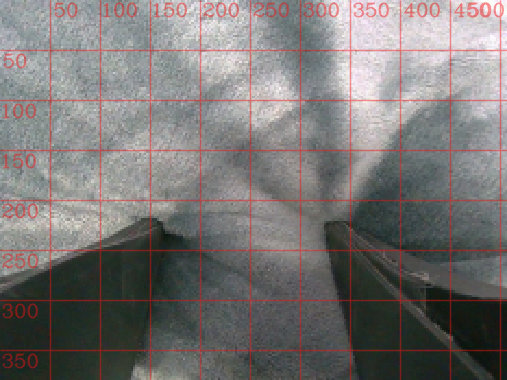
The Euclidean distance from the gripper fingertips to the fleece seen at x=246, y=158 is 3.7 cm.
